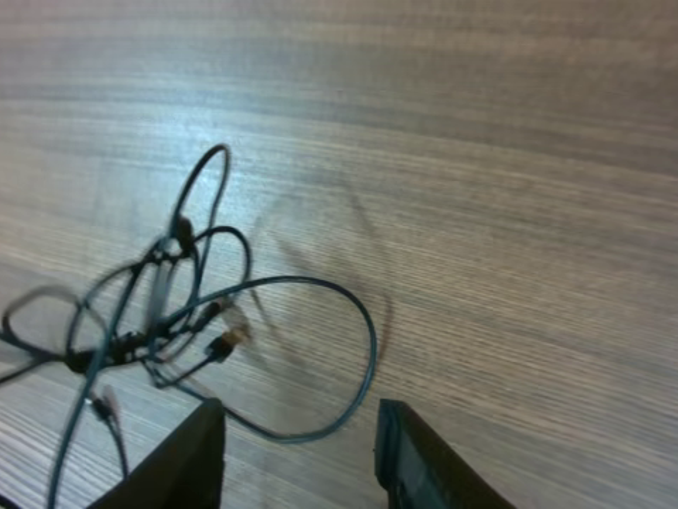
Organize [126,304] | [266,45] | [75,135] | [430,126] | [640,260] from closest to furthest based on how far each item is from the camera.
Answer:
1. [640,260]
2. [430,126]
3. [266,45]
4. [126,304]
5. [75,135]

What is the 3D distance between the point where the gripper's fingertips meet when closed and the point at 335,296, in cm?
19.7

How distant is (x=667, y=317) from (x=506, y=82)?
0.495 feet

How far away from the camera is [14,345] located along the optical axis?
1.202 feet

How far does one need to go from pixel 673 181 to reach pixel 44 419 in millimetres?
457

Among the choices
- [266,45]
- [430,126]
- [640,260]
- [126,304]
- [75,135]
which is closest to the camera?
[640,260]

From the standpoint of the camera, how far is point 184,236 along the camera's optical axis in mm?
324

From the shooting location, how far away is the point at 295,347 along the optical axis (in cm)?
29.7

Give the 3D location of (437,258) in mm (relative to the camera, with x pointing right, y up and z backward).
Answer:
(58, -2, -275)

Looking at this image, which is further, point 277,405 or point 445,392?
point 277,405

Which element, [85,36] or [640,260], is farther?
[85,36]

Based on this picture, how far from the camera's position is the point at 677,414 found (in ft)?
0.788

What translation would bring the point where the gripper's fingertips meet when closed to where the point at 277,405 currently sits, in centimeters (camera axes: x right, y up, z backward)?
(-3.4, -6.4, -20.4)

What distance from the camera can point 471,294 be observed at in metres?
0.270

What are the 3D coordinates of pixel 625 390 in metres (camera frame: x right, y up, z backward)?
(0.148, -0.071, -0.247)

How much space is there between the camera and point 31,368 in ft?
1.181

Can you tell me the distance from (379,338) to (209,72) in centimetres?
22.1

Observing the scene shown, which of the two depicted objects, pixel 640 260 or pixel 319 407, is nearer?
pixel 640 260

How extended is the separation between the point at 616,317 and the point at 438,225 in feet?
0.340

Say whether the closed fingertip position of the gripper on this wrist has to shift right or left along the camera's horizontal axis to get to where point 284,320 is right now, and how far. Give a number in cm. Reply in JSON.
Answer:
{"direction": "left", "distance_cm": 2.9}

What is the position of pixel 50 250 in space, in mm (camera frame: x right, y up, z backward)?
(-237, 3, -359)

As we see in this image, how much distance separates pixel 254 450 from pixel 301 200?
6.67 inches

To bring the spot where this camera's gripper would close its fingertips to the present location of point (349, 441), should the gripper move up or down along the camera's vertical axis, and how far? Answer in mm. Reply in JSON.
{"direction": "down", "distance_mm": 82}

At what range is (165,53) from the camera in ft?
1.101

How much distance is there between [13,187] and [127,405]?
0.704ft

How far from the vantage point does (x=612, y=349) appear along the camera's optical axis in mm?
249

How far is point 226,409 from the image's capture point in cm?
30.9
